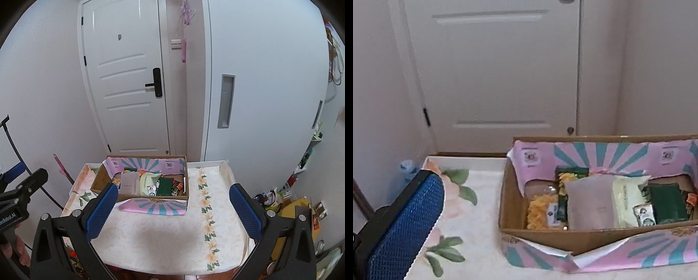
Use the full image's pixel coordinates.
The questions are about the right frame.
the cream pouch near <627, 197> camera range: 17.4 inches
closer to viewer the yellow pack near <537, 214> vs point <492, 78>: the yellow pack near <537, 214>
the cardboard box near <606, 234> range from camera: 13.8 inches
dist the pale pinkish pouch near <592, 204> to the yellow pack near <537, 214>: 3.4 inches
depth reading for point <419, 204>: 3.9 inches
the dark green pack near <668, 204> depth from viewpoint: 17.1 inches
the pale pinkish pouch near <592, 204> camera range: 16.6 inches
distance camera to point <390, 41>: 47.7 inches
